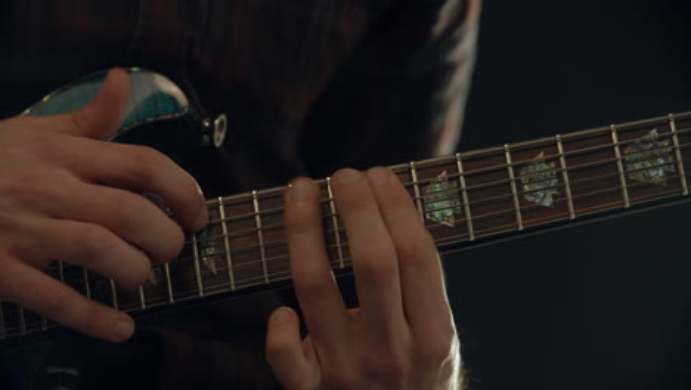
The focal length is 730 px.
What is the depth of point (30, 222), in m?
0.336
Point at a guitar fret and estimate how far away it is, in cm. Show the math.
Position in the image: (335, 225)
Edges: (327, 178), (343, 268)
Span in pixels = sqrt((343 - 327)**2 + (268 - 178)**2) = 91 px
Real span ~ 4.6 cm
Distance = focal length * real span / span in pixels = 730 * 4.6 / 91 = 36.9 cm
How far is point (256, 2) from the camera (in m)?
0.491
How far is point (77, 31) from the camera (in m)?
0.455
